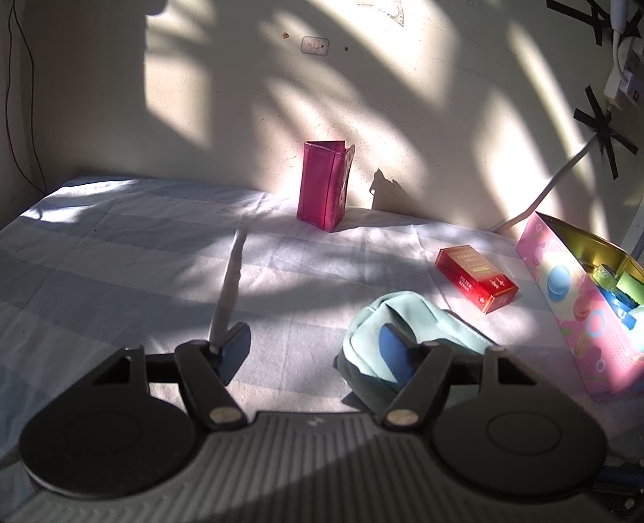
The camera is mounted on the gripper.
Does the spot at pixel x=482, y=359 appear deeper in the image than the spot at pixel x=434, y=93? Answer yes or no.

no

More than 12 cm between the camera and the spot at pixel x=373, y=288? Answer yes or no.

yes

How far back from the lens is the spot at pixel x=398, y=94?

33.6 cm

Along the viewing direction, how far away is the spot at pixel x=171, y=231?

30.9 cm

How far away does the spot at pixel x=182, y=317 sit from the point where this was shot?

21.8 cm

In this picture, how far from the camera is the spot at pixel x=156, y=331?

20.1 cm

